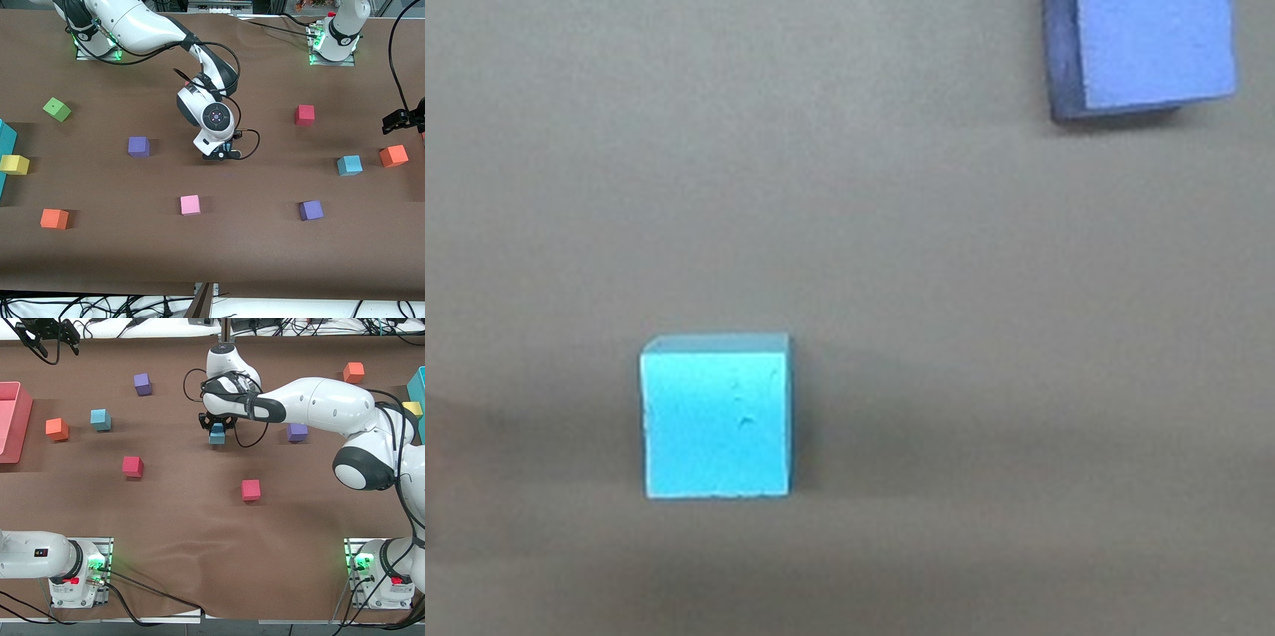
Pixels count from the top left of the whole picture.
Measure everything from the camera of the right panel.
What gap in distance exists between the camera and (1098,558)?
0.534 m

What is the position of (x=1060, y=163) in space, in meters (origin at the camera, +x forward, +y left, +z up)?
(0.512, -0.092, 0.068)

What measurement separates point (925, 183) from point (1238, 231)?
141 mm

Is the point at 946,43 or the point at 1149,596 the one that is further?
the point at 1149,596

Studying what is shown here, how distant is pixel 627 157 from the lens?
501 mm

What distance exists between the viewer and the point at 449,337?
0.506 metres

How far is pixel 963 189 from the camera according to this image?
0.510 meters

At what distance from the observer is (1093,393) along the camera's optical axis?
52.5 centimetres

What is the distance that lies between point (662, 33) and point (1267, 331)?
0.300m

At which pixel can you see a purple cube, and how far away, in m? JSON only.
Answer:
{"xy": [1140, 30], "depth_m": 0.451}

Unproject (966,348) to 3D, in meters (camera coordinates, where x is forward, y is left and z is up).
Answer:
(0.519, -0.052, -0.014)

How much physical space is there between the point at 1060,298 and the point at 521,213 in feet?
0.797

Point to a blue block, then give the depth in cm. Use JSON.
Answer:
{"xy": [718, 414], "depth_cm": 45.5}

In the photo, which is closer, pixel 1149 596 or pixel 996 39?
pixel 996 39

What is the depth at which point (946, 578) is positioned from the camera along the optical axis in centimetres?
53.1

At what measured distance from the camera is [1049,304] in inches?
20.42

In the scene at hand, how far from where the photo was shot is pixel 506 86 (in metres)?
0.495

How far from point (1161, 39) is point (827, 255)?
163mm
